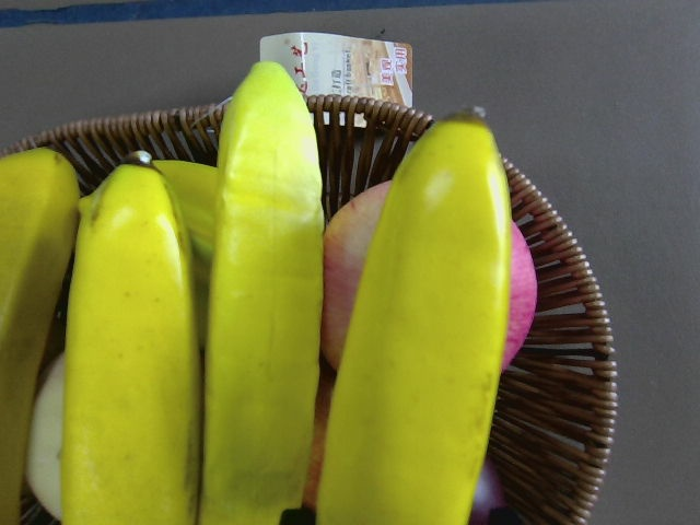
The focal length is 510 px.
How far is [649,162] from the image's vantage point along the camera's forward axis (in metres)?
0.23

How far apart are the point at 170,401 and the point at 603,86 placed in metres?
0.23

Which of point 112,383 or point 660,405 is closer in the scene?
point 112,383

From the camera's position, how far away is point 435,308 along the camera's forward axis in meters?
0.11

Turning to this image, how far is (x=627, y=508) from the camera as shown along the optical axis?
229 mm

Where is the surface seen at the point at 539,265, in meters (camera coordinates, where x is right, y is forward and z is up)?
(0.075, 0.201, -0.002)

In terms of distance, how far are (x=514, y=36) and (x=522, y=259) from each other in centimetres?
13.2

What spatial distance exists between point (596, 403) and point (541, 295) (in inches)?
1.76

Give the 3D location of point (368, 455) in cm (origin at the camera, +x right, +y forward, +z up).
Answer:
(0.4, 10.9, -4.2)

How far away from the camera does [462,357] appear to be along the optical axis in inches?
4.21

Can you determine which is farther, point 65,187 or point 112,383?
point 65,187

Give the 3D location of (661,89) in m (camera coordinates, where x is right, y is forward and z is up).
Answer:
(0.142, 0.231, 0.079)

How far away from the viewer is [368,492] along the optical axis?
0.353 ft

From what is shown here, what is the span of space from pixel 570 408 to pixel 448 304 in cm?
12.2

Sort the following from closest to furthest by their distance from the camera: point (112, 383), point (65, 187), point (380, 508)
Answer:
point (380, 508) → point (112, 383) → point (65, 187)

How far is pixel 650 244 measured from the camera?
0.757 feet

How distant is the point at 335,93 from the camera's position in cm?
23.5

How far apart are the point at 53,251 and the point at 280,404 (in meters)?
0.11

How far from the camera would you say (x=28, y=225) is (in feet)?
0.60

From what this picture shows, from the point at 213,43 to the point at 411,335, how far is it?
0.699 feet

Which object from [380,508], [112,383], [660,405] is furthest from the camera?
[660,405]

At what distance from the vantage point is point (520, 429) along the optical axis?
0.21 meters

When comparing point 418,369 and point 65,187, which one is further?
point 65,187
